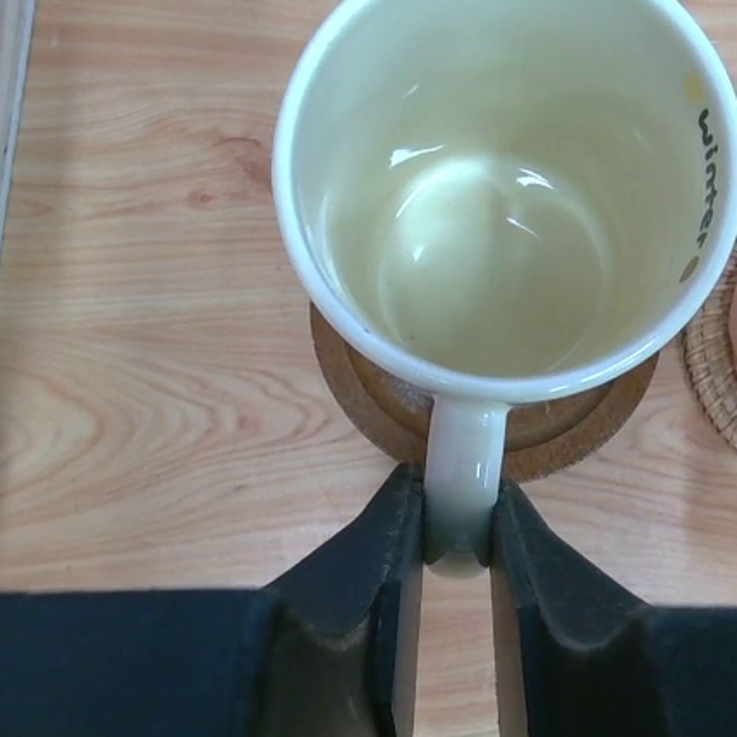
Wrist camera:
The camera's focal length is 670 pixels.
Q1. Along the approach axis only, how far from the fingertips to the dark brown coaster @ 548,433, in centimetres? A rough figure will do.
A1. Approx. 4 centimetres

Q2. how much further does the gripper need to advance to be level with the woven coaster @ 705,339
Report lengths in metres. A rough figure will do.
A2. Approx. 0.07 metres

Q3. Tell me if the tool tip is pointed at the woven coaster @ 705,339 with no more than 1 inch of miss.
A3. No

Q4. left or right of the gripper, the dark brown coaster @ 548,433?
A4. Right

